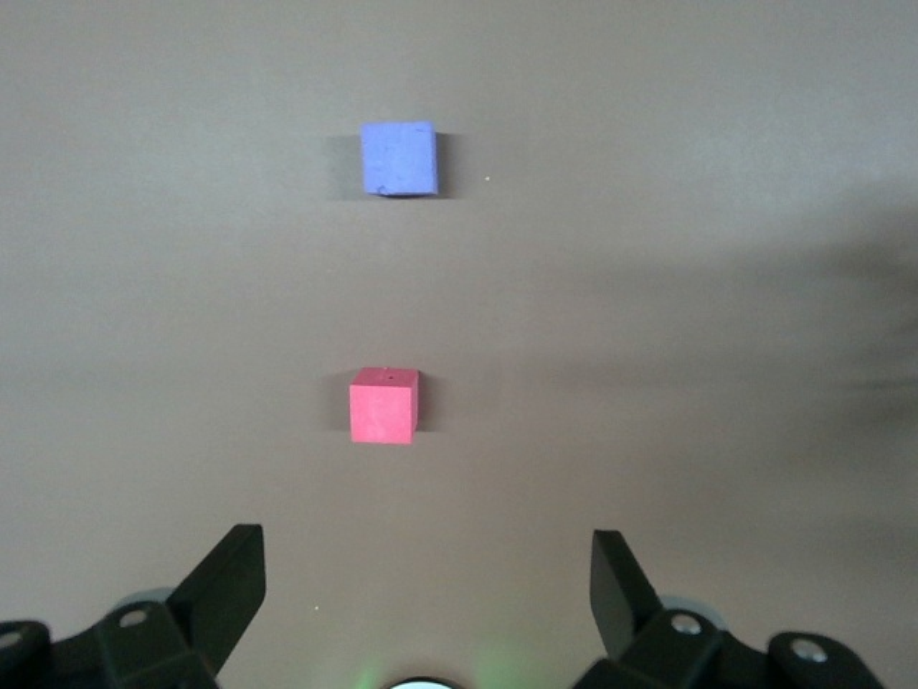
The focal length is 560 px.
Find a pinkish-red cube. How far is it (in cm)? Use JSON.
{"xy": [383, 394], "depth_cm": 53.8}
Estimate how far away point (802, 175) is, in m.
0.534
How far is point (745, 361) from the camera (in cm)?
58.0
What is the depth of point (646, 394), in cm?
59.2
